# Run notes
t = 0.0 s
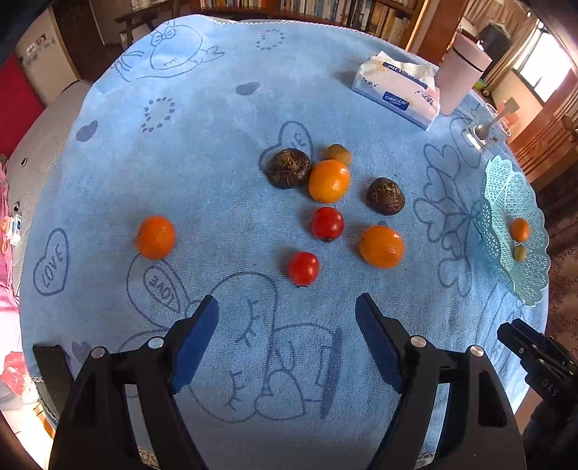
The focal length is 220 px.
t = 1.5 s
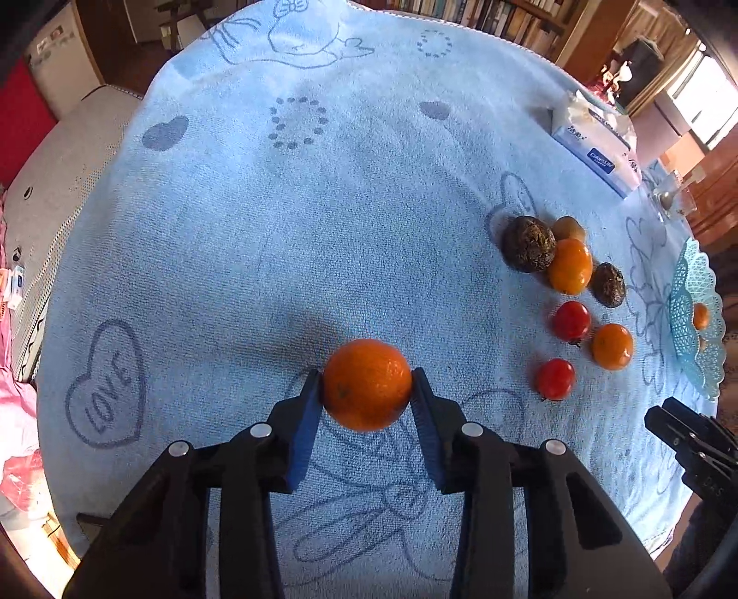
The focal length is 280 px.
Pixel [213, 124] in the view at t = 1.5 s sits 147 mm from the camera.
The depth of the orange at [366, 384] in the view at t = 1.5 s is 100 mm.
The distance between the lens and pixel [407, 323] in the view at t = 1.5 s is 162 mm.
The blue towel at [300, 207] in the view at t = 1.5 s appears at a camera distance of 170 mm.
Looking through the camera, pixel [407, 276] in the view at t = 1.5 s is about 169 mm away.
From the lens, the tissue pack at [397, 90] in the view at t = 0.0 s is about 223 mm away.
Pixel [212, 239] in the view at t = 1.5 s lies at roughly 147 mm from the camera.
